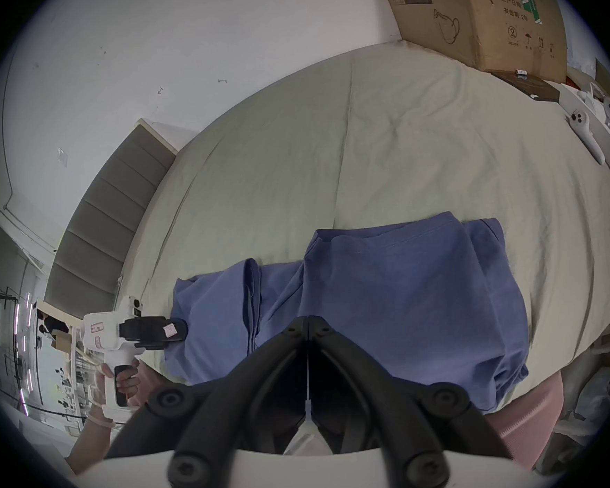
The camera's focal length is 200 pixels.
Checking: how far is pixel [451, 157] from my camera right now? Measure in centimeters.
19.2 centimeters

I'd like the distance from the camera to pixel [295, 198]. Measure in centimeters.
28.1 centimeters

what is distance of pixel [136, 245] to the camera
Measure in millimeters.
639 millimeters

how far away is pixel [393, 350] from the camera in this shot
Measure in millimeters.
143 millimeters

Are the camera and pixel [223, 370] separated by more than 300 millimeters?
no

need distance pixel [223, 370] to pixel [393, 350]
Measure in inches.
7.7 inches

